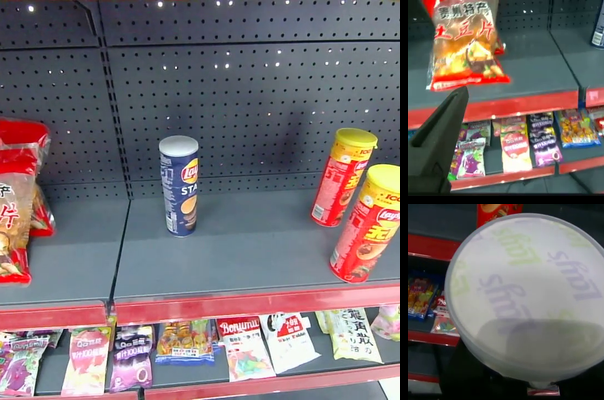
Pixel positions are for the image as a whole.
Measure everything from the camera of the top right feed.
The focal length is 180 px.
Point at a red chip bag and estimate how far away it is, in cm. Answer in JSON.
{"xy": [464, 46], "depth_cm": 38.2}
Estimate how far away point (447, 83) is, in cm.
39.6
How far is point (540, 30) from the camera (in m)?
0.59
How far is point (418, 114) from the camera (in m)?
0.37
